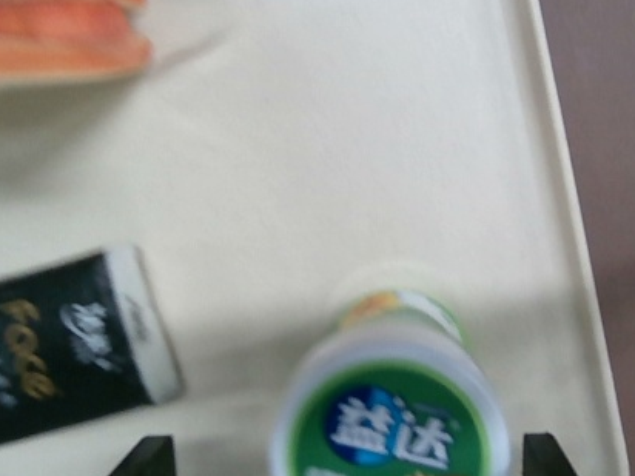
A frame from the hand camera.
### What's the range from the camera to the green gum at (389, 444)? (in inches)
5.1 inches

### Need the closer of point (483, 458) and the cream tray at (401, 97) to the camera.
point (483, 458)

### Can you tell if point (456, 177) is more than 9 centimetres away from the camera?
yes

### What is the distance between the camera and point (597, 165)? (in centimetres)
19.8 centimetres

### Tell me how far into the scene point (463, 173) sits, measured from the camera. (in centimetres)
20.3 centimetres

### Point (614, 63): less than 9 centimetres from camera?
no

